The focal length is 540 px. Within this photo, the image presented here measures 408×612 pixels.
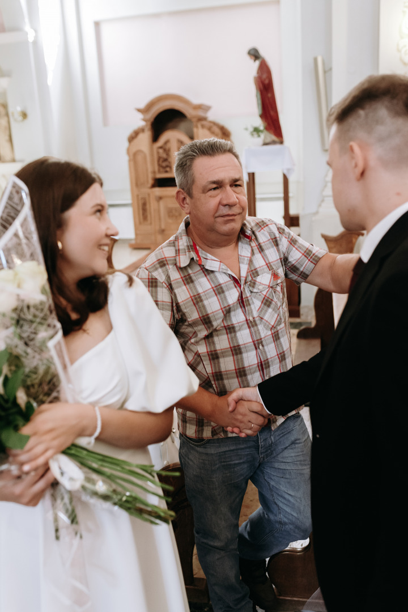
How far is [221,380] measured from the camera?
2.09 m

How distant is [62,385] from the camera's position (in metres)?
1.25

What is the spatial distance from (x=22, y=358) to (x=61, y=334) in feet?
0.32

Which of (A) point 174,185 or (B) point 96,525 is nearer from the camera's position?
(B) point 96,525

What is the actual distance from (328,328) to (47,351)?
366cm

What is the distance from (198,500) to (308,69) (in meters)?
6.93

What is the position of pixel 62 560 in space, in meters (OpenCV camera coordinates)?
(-0.33, 0.60, 1.26)

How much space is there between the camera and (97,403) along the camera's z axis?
1363 mm

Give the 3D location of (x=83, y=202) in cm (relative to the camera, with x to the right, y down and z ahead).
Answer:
(-31, -26, 136)

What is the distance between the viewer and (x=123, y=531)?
1375 millimetres

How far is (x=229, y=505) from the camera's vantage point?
2.08 m

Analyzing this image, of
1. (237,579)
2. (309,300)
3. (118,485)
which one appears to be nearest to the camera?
(118,485)

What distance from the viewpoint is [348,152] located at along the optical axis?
1.28 m

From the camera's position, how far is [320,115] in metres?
7.50

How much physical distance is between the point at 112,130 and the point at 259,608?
36.4 feet

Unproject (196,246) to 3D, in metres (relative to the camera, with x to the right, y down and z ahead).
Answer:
(-0.03, -0.23, 2.11)

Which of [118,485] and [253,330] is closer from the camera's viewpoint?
[118,485]

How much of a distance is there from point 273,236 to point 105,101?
1089 centimetres

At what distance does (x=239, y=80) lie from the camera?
11.0 metres

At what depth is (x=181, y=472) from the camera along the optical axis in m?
2.32

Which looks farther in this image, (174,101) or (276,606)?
(174,101)

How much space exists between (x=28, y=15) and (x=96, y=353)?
10812 mm

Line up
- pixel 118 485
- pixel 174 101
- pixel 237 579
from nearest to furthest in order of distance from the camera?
pixel 118 485 < pixel 237 579 < pixel 174 101
